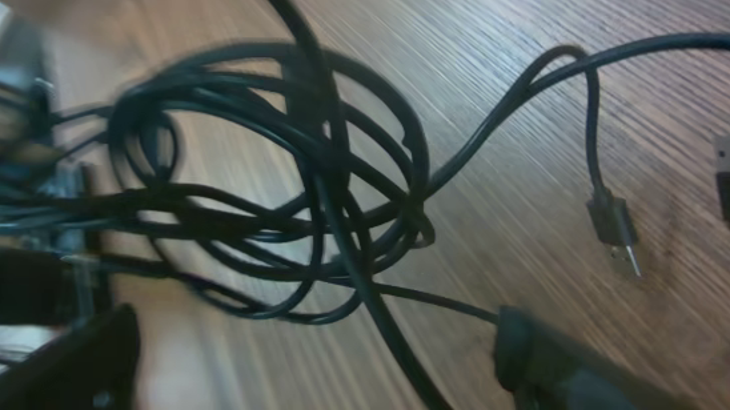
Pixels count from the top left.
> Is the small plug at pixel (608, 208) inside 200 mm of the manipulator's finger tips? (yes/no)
yes
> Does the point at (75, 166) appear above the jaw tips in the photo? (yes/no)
yes
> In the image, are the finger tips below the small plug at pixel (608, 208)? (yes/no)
yes
